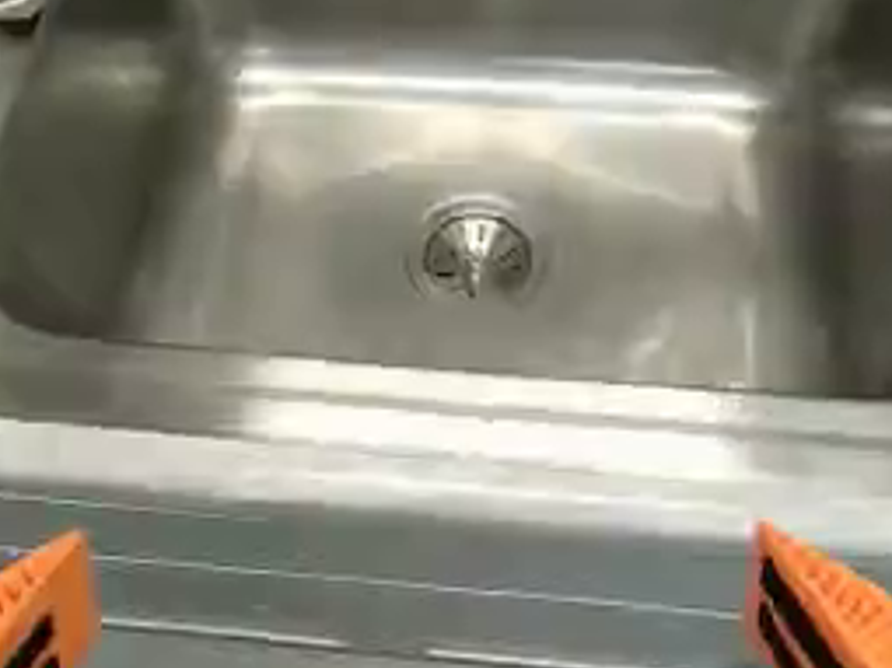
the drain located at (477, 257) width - 3.6 inches.
